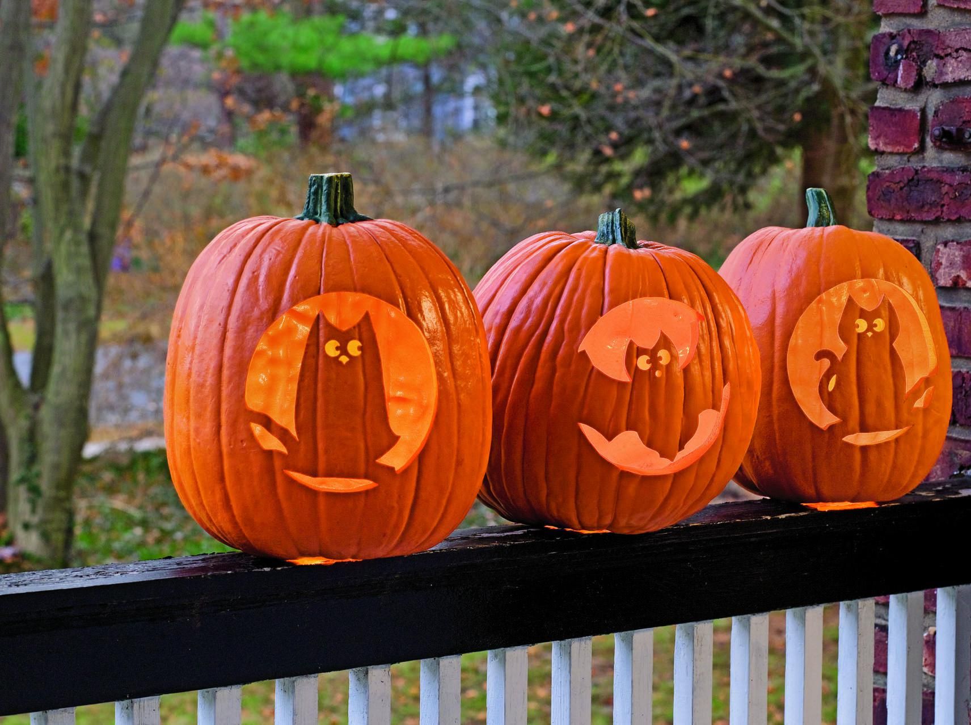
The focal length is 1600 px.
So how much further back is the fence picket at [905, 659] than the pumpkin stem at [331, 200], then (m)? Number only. 0.27
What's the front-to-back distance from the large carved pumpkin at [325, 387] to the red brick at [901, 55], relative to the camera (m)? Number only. 0.60
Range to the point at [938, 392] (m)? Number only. 1.67
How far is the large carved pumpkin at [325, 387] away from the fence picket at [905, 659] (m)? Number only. 0.76
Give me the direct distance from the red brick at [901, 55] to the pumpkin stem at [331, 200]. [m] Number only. 0.87
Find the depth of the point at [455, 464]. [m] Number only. 1.45
